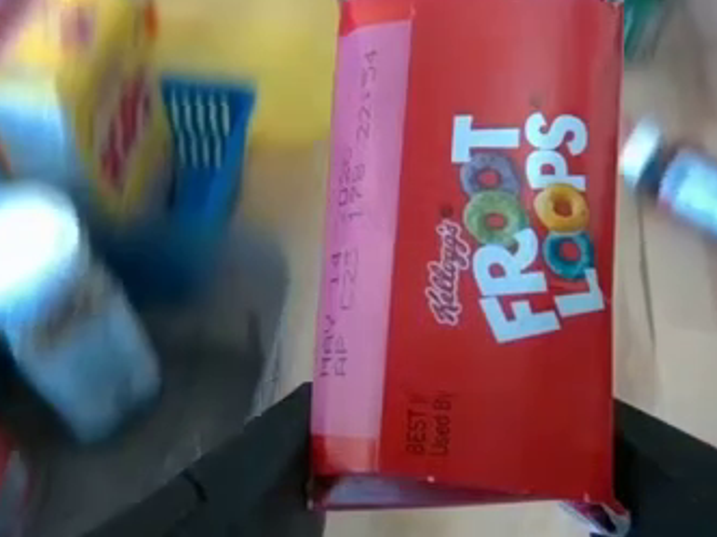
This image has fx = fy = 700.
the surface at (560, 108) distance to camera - 8.4 cm
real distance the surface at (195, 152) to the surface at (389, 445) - 34.1 cm
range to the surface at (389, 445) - 7.7 cm
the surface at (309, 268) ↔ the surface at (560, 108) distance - 29.0 cm
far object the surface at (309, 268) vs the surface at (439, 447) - the surface at (309, 268)
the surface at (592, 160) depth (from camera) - 8.4 cm
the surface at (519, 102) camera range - 8.5 cm
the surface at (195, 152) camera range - 39.4 cm
